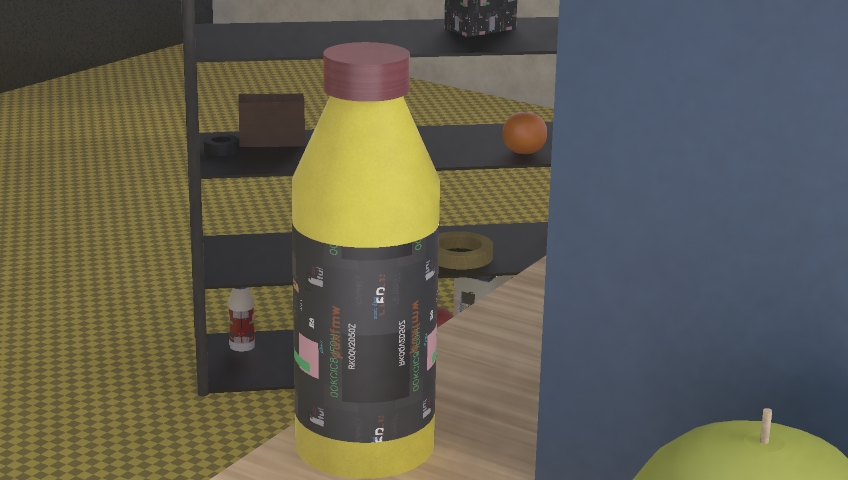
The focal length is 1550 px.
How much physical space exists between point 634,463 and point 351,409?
0.336 ft

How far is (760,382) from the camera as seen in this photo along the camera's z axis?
20.17 inches

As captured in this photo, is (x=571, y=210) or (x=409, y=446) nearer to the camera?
(x=571, y=210)

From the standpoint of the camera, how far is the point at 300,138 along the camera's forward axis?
257.2cm

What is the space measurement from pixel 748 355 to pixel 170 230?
9.249 ft

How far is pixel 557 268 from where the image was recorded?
0.53 meters

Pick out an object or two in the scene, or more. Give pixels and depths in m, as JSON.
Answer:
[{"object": "bottle", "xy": [365, 273], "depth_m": 0.537}]

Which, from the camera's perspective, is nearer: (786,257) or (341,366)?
(786,257)

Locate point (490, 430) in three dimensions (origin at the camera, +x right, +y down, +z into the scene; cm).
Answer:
(2.6, 7.4, 60.4)

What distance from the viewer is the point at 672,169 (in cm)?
50.2

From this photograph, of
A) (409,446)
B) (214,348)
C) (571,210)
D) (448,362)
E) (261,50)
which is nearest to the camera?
(571,210)

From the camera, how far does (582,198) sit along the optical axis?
1.707ft

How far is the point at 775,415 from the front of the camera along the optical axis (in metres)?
0.51

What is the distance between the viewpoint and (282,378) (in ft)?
8.59

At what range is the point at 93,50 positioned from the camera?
440.4 centimetres

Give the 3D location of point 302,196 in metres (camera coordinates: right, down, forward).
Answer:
(-0.042, -0.015, 0.539)

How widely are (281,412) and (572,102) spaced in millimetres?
2051

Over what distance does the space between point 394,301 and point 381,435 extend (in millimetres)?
53
